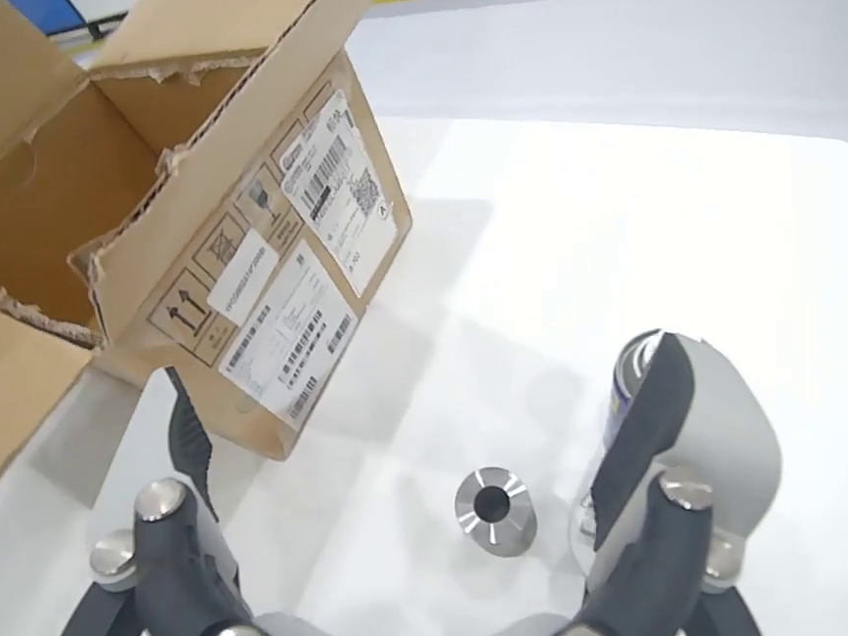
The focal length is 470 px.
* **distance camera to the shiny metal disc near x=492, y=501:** 24 cm
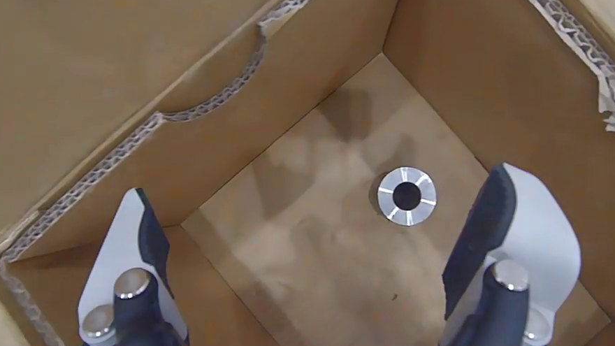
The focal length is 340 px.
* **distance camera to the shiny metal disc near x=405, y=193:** 22 cm
